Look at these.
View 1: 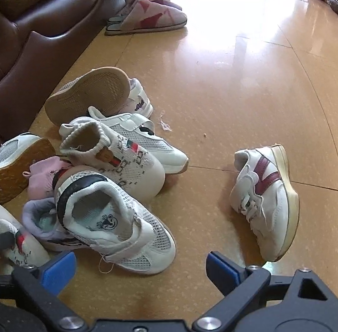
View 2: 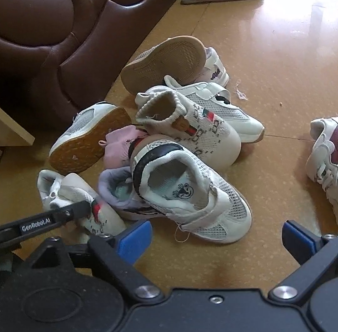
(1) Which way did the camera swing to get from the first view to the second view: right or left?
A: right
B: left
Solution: B
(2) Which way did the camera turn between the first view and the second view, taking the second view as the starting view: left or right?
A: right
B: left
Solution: A
